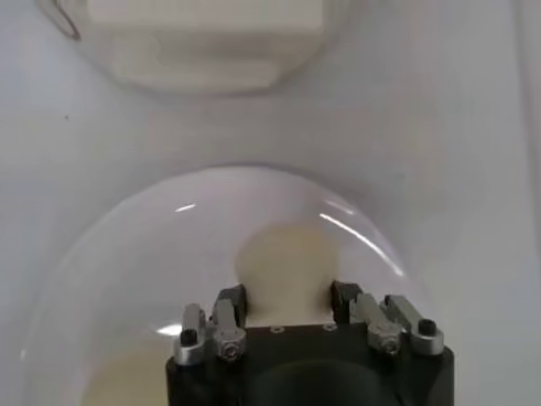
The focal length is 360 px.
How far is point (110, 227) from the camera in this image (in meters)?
0.28

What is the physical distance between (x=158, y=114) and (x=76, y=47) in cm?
8.4

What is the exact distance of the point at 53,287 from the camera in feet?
0.86

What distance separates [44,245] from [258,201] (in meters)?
0.17

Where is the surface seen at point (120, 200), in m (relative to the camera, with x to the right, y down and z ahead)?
(-0.122, -0.002, 0.295)

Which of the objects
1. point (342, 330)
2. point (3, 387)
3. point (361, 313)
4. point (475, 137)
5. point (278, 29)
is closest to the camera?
point (278, 29)

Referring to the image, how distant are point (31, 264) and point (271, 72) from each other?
0.23m

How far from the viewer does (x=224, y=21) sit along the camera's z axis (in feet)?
0.43

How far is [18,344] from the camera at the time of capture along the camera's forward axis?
27.0cm

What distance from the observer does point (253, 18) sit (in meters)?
0.13

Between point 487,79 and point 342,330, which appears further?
point 487,79

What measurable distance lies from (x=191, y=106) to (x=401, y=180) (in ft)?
0.67

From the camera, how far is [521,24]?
1.270 feet

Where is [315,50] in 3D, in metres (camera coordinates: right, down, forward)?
(0.042, -0.142, 0.339)

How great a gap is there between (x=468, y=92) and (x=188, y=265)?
0.32 metres

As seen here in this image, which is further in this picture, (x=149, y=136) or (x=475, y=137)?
(x=475, y=137)

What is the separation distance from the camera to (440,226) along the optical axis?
13.69 inches

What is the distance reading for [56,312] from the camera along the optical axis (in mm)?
264

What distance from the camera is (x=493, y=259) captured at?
1.167 feet

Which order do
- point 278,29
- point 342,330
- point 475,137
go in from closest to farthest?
1. point 278,29
2. point 342,330
3. point 475,137

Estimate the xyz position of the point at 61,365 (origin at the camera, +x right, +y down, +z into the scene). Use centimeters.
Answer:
(-15.6, 12.1, 26.5)

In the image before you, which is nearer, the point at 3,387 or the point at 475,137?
the point at 3,387

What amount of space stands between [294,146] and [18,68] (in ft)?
0.76
